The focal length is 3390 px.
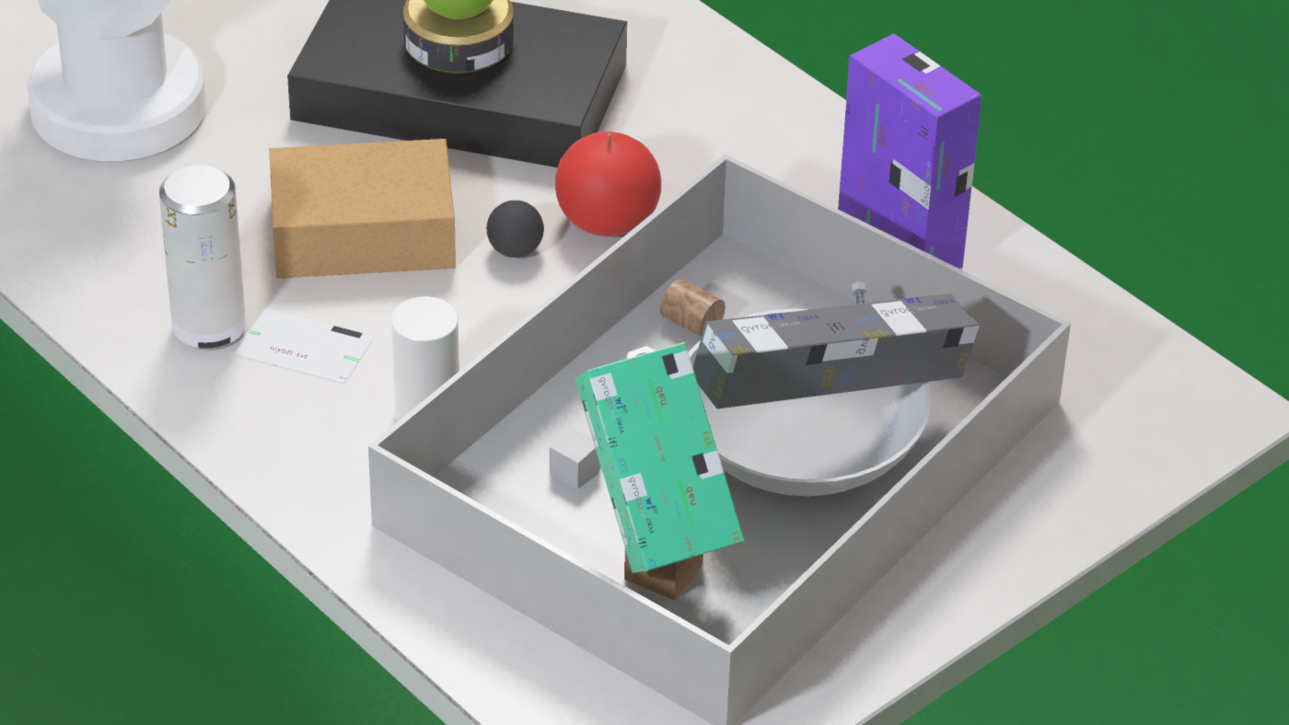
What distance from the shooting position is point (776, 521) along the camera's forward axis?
7.588 ft

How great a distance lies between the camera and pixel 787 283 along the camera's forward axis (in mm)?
2497

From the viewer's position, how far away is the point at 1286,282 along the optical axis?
378.8 centimetres

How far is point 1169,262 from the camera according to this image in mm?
3810

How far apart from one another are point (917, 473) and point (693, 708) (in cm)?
22.2

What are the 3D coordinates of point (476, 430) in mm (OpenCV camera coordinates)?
(-117, 47, 2359)

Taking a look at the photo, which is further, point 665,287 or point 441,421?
point 665,287

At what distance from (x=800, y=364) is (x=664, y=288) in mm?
242

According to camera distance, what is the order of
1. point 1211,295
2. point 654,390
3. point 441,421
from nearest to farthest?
point 654,390, point 441,421, point 1211,295

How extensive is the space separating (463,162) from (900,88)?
0.376 m

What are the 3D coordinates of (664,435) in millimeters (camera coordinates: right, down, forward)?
(13, 47, 2166)

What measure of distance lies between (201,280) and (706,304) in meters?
0.360

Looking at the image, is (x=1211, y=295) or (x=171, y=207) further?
(x=1211, y=295)

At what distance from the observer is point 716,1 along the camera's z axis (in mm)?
4160

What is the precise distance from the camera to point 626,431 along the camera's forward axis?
2.163 metres

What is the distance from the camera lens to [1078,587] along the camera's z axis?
2.293m

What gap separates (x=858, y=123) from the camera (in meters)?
2.466
